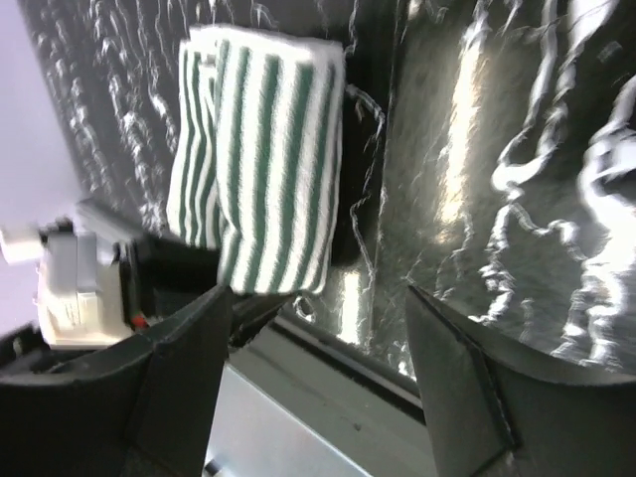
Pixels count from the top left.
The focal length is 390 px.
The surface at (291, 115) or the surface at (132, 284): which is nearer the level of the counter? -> surface at (291, 115)
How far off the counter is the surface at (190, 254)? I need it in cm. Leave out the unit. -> 8.6
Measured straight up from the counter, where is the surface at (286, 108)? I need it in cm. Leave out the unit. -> 6.2
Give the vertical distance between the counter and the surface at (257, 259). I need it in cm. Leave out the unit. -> 7.1
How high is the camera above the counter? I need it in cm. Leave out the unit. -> 21.0
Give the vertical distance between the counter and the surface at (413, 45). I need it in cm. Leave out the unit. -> 0.0
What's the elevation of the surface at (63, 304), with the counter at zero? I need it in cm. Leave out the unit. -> 17.4
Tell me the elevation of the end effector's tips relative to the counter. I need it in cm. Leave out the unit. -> 11.9
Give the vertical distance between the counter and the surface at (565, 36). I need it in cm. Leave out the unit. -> 0.0
